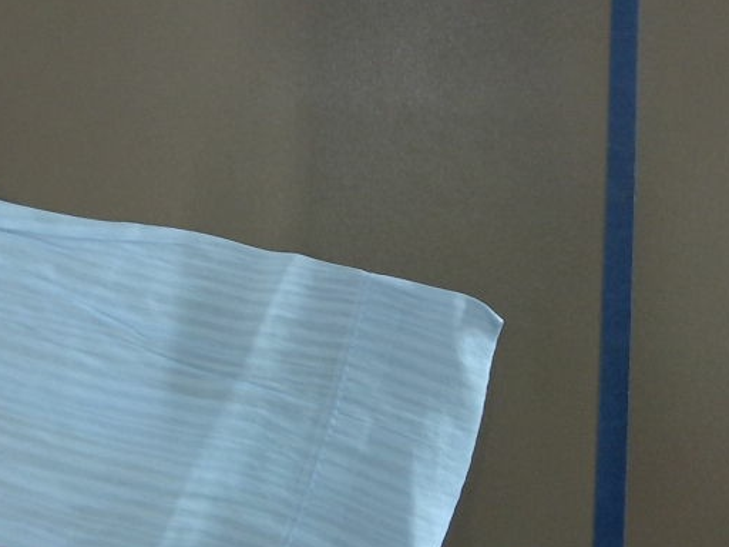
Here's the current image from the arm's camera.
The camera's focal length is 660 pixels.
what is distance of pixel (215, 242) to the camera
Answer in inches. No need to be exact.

9

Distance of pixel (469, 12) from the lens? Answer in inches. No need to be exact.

10

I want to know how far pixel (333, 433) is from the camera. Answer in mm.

223

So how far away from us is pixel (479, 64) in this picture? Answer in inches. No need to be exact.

10

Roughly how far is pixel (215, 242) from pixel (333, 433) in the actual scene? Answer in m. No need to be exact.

0.08

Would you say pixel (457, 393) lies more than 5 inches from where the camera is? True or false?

True.

